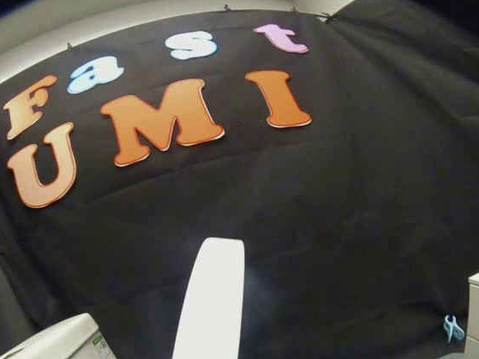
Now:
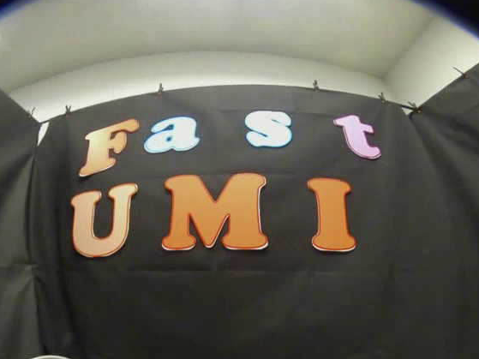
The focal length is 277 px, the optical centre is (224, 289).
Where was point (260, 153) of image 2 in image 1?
[190, 63]
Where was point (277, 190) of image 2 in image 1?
[217, 87]
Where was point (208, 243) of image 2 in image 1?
[163, 147]
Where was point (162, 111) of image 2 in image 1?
[77, 61]
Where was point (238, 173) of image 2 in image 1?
[173, 82]
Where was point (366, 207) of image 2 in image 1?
[309, 89]
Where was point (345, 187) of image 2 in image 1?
[284, 75]
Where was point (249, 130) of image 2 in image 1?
[172, 49]
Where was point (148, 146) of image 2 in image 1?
[72, 89]
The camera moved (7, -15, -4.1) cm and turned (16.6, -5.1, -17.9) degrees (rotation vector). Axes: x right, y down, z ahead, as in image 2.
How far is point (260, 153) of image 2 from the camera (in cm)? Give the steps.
Same point in image 1: (190, 63)
Lens distortion: too large to triangulate
Estimated depth: about 106.4 cm
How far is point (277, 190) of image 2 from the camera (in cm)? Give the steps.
Same point in image 1: (217, 87)
Lens distortion: too large to triangulate
Estimated depth: about 104.8 cm
